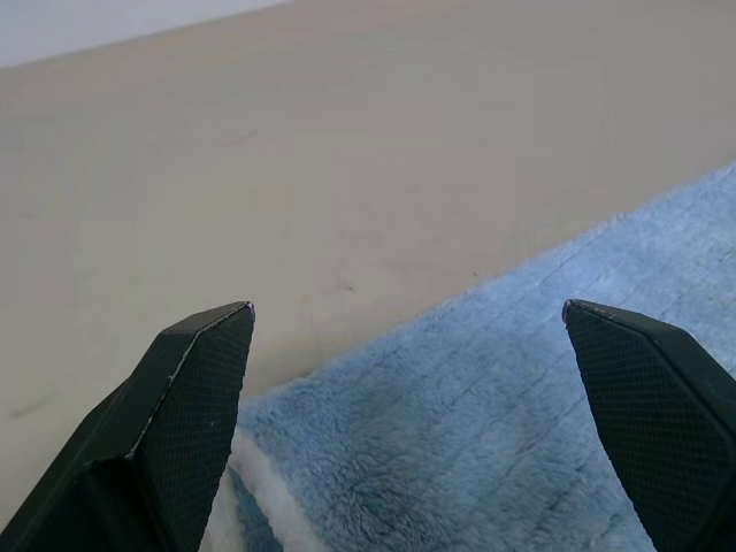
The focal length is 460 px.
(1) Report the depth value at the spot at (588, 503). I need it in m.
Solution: Around 0.112 m.
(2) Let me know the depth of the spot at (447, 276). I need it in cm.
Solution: About 17.7 cm from the camera.
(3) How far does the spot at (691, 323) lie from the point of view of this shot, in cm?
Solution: 14.6 cm.
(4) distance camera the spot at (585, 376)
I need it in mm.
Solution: Estimated at 96 mm.
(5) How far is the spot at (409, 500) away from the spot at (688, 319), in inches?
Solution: Around 4.3 in.
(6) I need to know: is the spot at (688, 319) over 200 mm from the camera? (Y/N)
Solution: N
